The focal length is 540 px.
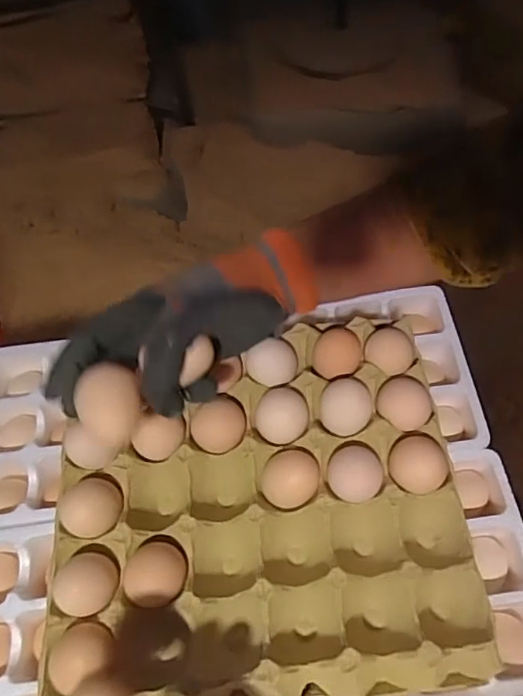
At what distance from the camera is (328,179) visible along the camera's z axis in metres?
1.89

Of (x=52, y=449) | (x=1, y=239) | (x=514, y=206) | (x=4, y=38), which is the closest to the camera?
(x=514, y=206)

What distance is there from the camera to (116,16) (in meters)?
1.36

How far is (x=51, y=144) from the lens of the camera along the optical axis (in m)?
1.59

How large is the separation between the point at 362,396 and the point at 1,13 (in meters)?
1.37

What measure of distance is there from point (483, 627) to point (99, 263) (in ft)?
4.61

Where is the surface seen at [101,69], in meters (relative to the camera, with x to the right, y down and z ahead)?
(-0.421, -0.745, 1.456)

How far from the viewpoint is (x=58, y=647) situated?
1.134 ft

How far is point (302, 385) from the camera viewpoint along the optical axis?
429 millimetres

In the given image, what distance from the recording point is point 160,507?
427 millimetres

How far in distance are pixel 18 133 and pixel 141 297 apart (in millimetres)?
1466

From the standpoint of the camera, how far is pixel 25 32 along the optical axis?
133.7 cm

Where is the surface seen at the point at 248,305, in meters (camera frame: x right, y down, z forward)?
(-0.007, -0.027, 0.339)

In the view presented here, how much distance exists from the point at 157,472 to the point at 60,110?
1417mm

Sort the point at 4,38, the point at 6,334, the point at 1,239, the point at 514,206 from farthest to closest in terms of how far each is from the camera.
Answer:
the point at 1,239 → the point at 6,334 → the point at 4,38 → the point at 514,206

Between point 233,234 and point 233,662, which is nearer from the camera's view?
point 233,662

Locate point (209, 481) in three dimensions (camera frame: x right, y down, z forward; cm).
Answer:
(-3.9, 10.3, 41.8)

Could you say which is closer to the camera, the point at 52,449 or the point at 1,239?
the point at 52,449

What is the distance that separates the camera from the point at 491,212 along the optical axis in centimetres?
32.4

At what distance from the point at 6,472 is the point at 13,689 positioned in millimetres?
186

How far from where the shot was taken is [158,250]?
1.53 meters

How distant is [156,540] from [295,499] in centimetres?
10.3

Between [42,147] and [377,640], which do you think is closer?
[377,640]
